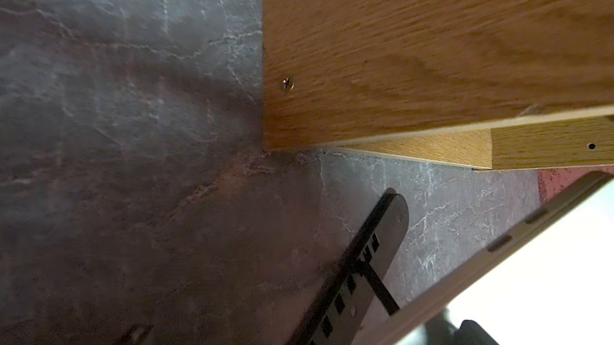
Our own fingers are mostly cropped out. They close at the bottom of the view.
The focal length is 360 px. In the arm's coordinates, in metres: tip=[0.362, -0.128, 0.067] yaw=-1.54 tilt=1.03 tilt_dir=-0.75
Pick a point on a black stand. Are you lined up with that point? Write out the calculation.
Black stand: pixel (349, 289)
Spot straight below the gripper: (304, 339)
Gap right in the picture ≈ 0.103 m
Gap up in the picture ≈ -0.011 m, ignoring height (the point only appears above the landing spot because of the viewpoint)
Picture right, in the arm's axes = (cos(yaw), sin(yaw)) = (cos(-1.54), sin(-1.54)) = (0.031, -1.000)
Picture up, in the arm's axes = (-sin(yaw), cos(yaw)) = (1.000, 0.031)
Move = gap right × picture right + gap up × picture up = 0.103 × (0.031, -1.000) + (-0.011) × (1.000, 0.031) = (-0.008, -0.103) m
Goal = tip + move = (0.362, -0.128) + (-0.008, -0.103) = (0.354, -0.231) m
Length of the move = √((-0.008)² + (-0.103)²) = 0.103 m
Lined up (within 0.02 m)? 0.103 ≥ 0.02, so no
